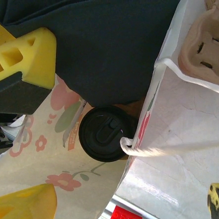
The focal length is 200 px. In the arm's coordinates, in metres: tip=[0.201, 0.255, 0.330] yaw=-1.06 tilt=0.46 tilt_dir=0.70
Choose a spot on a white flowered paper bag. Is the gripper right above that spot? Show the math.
White flowered paper bag: pixel (61, 179)
Spot straight below the gripper: (145, 135)
Error right in the image ~ -0.081 m
Error up in the image ~ -0.026 m
Image right, in the arm's axes = (cos(yaw), sin(yaw)) = (cos(-1.06), sin(-1.06)) = (0.489, -0.872)
Image up, in the arm's axes = (-sin(yaw), cos(yaw)) = (0.872, 0.489)
Move = error right * image right + error up * image up = -0.081 * (0.489, -0.872) + (-0.026) * (0.872, 0.489) = (-0.062, 0.058) m
Target = tip + move = (0.201, 0.255) + (-0.062, 0.058) = (0.139, 0.313) m
Length of the move = sqrt((-0.062)**2 + 0.058**2) = 0.085 m
Lined up (within 0.02 m)? 0.085 >= 0.02, so no
